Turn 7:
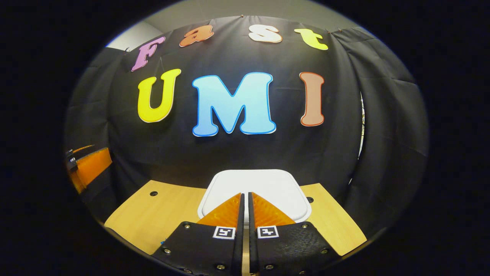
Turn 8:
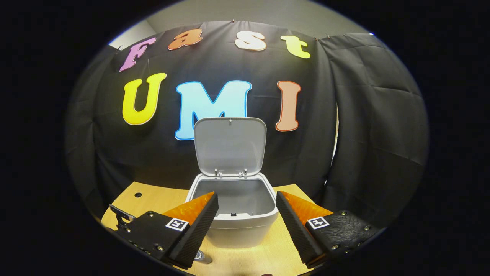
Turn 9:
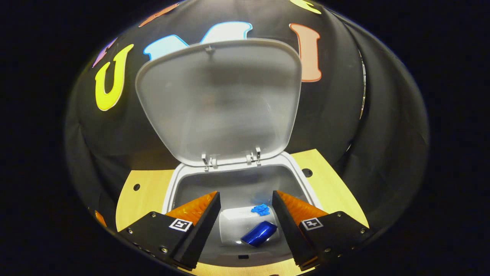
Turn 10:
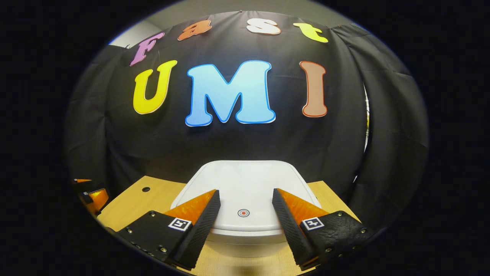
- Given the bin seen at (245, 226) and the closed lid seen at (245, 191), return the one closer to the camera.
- the bin
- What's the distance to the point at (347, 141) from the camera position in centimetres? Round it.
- approximately 49 centimetres
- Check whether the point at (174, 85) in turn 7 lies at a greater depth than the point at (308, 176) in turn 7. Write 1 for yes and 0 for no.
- 0
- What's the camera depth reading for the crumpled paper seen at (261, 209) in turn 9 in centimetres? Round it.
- approximately 31 centimetres
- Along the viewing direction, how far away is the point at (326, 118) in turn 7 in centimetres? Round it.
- approximately 52 centimetres
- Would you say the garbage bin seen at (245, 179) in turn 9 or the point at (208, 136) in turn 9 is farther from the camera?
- the garbage bin seen at (245, 179) in turn 9
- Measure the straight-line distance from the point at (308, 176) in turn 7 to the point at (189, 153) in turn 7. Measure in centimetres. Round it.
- approximately 66 centimetres
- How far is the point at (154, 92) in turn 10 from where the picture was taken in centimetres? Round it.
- approximately 42 centimetres
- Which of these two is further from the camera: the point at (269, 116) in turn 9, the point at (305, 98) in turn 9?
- the point at (305, 98) in turn 9
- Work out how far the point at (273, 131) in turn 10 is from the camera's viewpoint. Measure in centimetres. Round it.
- approximately 47 centimetres
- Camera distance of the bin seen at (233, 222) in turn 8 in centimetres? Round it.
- approximately 19 centimetres
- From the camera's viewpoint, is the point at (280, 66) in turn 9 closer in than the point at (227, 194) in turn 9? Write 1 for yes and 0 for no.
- 1
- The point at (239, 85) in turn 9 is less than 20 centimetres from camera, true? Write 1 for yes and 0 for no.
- 1
